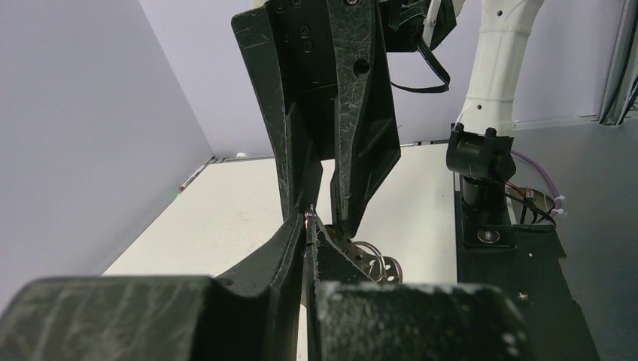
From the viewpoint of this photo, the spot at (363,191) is 16.5 cm away.
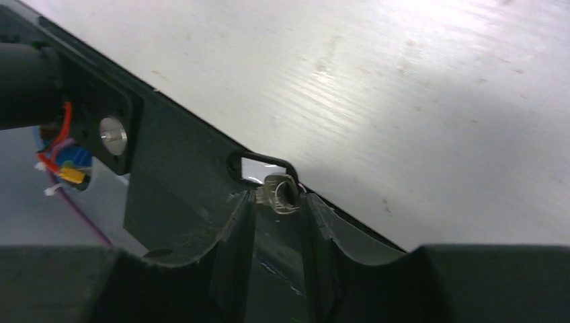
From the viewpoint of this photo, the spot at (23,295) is 3.0 cm away.
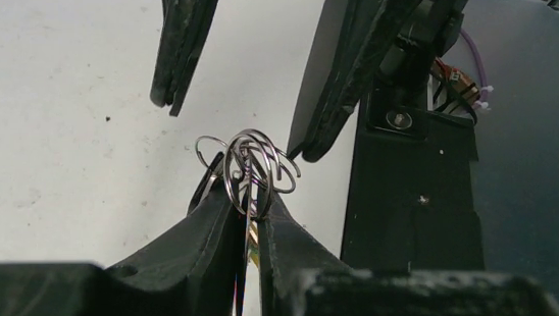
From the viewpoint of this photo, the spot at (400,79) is 53.6 cm away.
